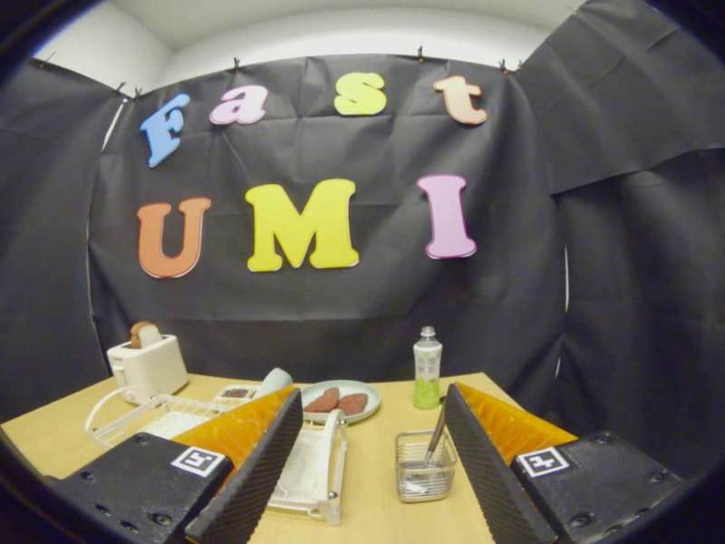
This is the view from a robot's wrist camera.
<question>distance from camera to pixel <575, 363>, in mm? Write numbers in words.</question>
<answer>seven hundred fifty-one millimetres</answer>
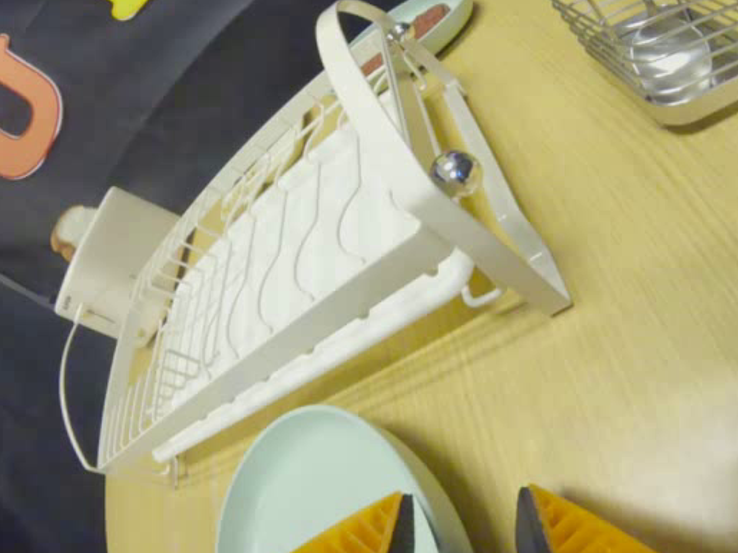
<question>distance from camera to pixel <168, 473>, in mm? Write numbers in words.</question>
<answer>three hundred ninety-seven millimetres</answer>
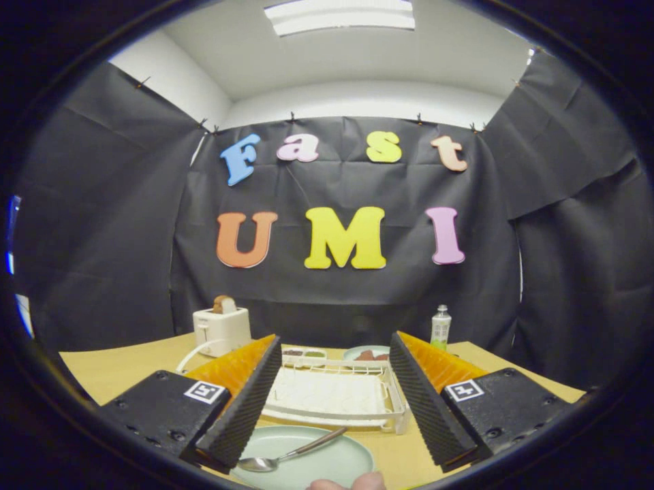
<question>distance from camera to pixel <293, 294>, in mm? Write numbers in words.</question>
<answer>nine hundred twenty millimetres</answer>
